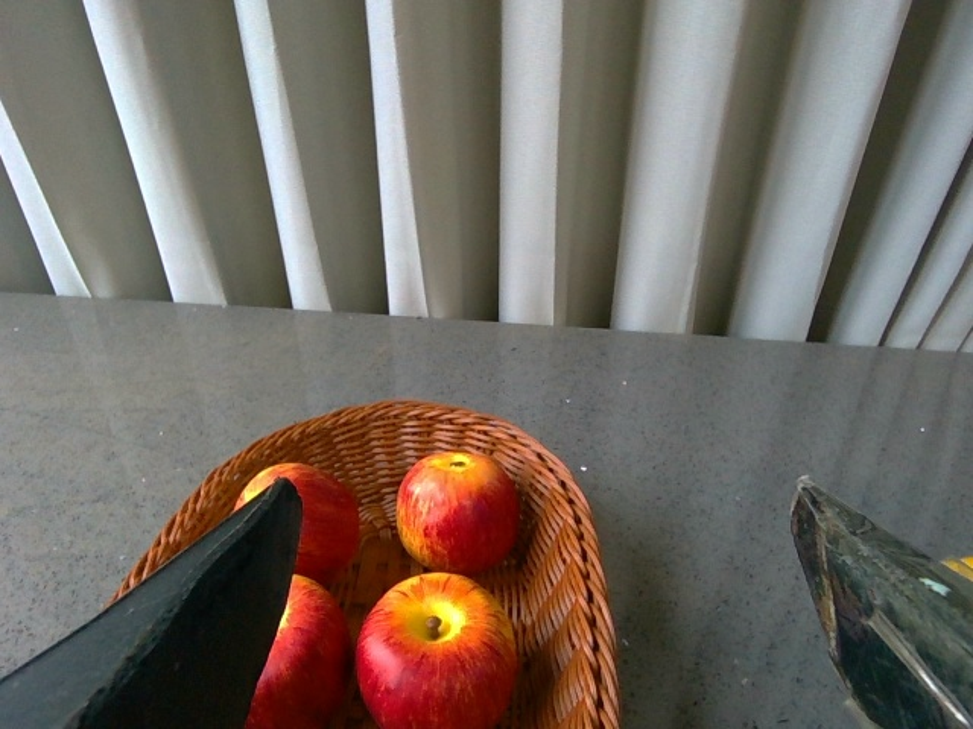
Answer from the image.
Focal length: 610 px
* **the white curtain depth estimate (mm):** 611
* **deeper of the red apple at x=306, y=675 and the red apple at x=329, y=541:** red apple at x=329, y=541
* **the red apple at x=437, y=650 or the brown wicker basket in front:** red apple
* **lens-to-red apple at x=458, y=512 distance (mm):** 338
